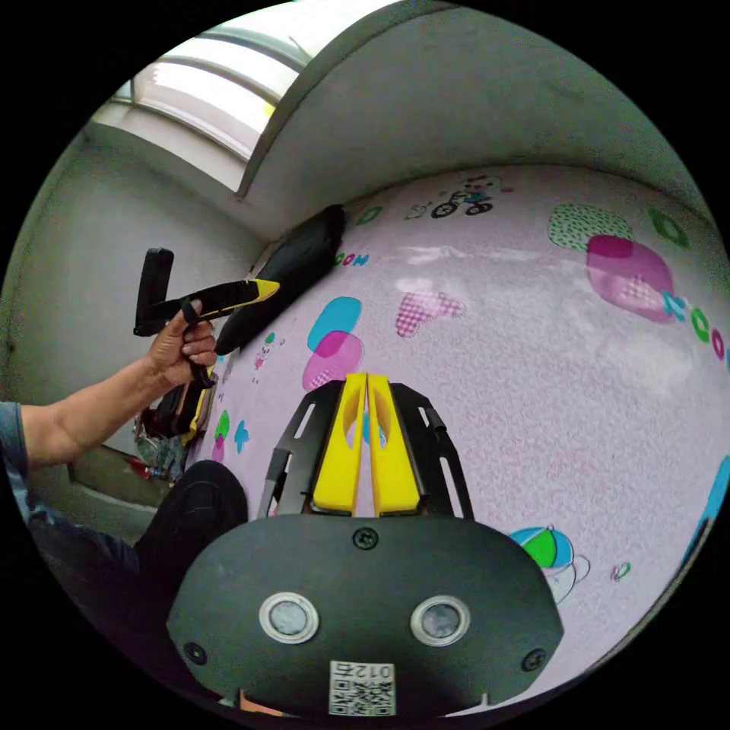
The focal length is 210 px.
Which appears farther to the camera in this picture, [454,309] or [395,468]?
[454,309]

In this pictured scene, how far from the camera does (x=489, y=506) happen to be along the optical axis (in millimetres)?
127

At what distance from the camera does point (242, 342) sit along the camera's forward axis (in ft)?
1.997

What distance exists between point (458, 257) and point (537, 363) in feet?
0.531

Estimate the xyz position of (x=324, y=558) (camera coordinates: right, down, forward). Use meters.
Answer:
(-0.010, 0.044, 0.038)

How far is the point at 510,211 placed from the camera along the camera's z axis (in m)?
0.194

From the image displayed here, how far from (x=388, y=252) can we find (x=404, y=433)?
1.080ft

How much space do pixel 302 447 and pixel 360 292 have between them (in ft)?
0.979

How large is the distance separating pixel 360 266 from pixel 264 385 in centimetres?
31.8

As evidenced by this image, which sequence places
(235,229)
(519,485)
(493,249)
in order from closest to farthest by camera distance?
(519,485) < (493,249) < (235,229)

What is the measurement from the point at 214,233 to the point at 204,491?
1537 mm

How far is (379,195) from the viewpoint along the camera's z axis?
1.460 ft

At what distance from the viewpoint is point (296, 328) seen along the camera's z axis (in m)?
0.425

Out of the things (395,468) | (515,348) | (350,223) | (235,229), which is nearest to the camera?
(395,468)

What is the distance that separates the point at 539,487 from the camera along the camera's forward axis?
0.109 meters

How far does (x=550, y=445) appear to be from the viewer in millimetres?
115

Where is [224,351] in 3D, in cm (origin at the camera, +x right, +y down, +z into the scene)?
(-48.1, -6.7, 62.6)

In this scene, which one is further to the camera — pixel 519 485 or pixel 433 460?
pixel 519 485

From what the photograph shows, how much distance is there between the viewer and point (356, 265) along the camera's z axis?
36.9 centimetres

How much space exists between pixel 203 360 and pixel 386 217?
42.3 cm

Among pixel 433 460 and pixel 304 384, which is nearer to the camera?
pixel 433 460

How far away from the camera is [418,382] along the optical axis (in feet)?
0.681

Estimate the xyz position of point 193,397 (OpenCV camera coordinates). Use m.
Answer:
(-0.685, 0.102, 0.673)
